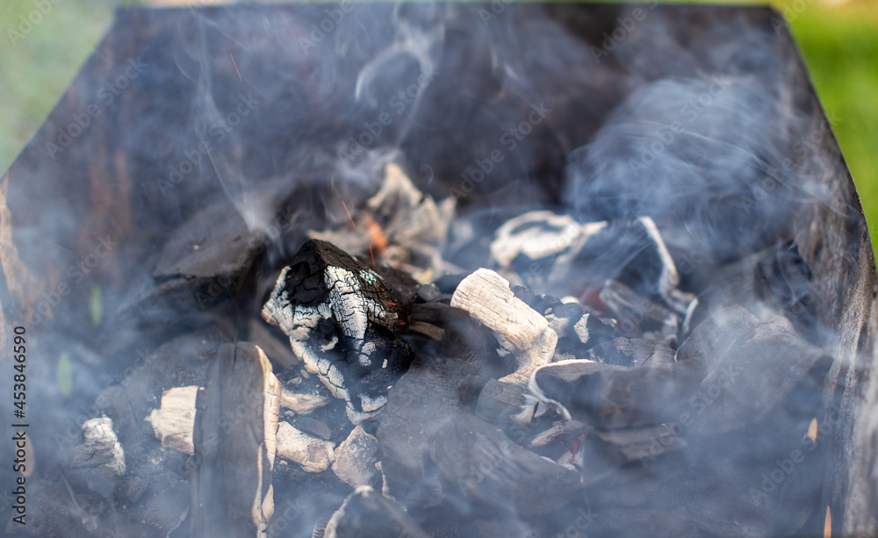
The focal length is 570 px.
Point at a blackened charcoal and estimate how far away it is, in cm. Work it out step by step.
Location: (345, 322)
Endpoints: (301, 248), (385, 399)
Size in pixels = sqrt((385 - 301)**2 + (399 - 248)**2) = 173 px
Actual size ~ 6.5 cm
Depth = focal length * actual size / size in pixels = 570 * 6.5 / 173 = 21.4 cm
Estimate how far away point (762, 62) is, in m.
0.310
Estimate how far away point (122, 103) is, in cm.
27.5
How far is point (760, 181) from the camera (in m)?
0.274
